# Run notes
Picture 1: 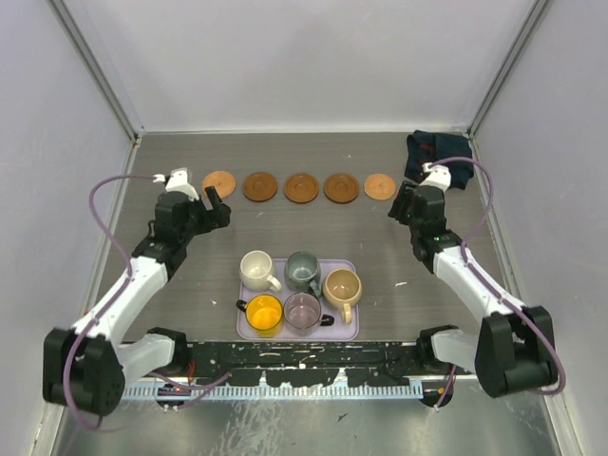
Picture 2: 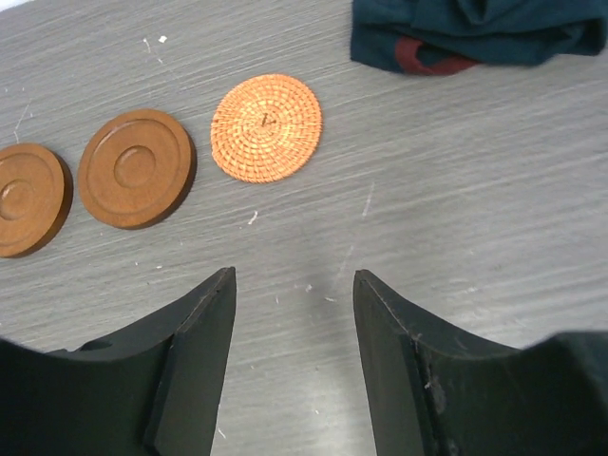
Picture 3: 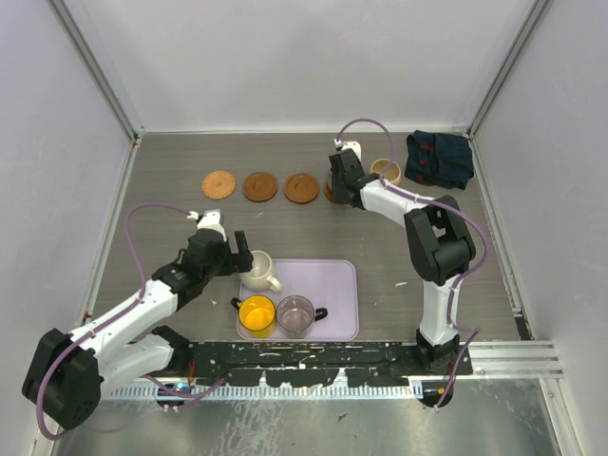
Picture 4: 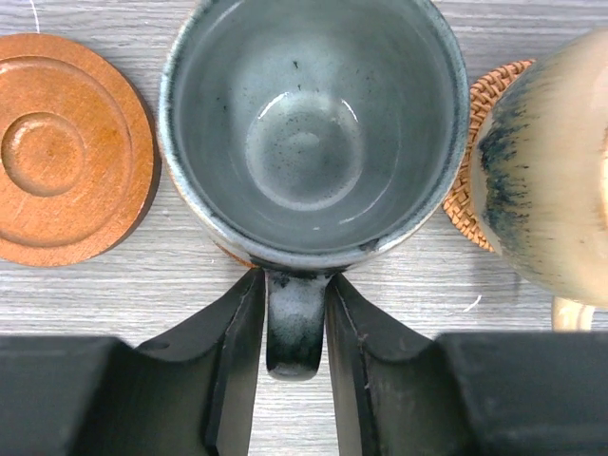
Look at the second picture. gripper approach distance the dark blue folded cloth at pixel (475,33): 19.0 centimeters
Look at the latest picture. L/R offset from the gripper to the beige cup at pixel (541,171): right 7.6 centimeters
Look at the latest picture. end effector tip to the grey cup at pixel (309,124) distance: 5.9 centimeters
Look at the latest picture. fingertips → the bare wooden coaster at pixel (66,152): 13.0 centimeters
